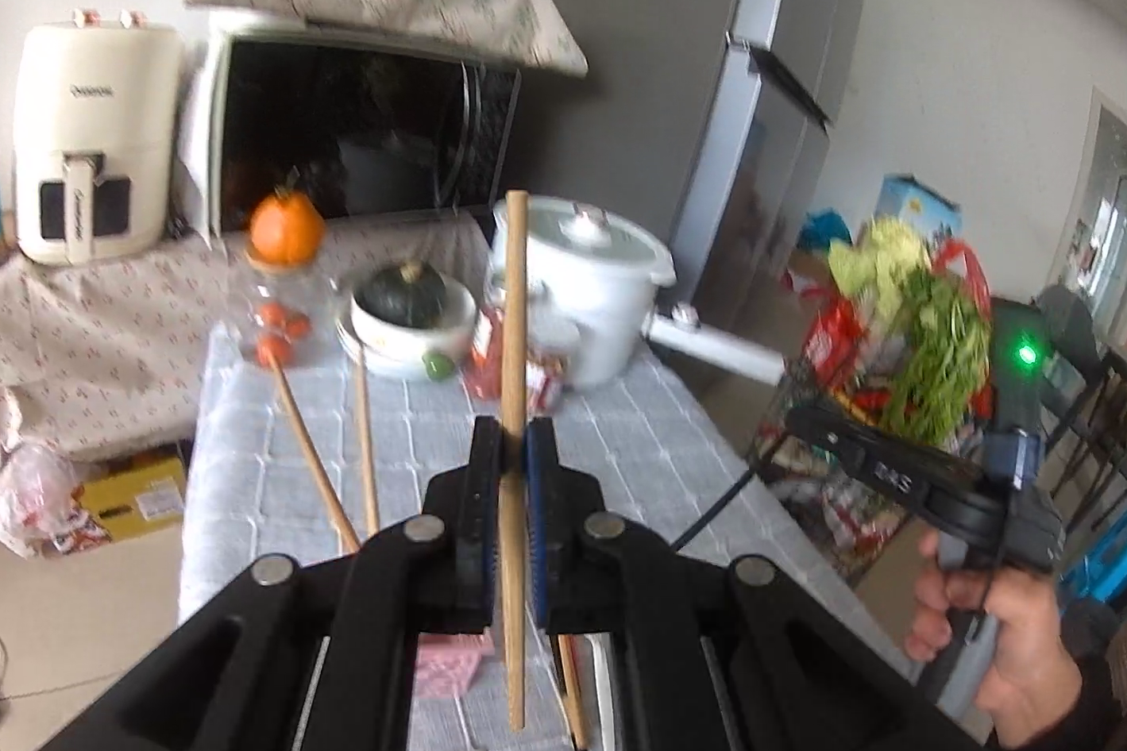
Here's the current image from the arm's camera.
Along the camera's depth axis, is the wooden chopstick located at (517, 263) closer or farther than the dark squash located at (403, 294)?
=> Closer.
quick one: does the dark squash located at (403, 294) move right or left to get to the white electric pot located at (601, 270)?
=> Right.
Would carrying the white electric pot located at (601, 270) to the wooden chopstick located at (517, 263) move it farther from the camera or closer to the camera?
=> Closer.
